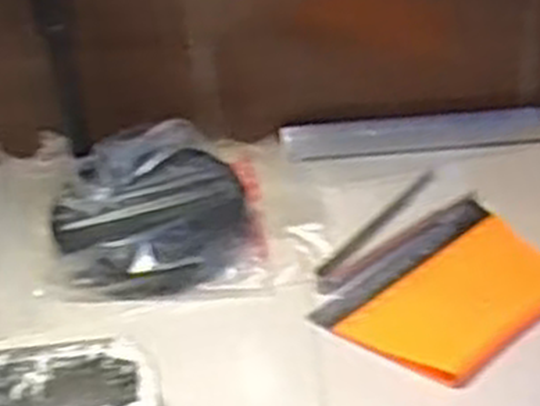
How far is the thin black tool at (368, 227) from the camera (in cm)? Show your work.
Opposite edges: (316, 278), (435, 172)
Physical size across the view ≈ 13.6 cm
Size in the image = √((435 - 316)² + (278 - 172)²) = 159 px
Focal length ≈ 1030 px
Depth = focal length · physical size / size in the image = 1030 · 13.6 / 159 = 88.1 cm
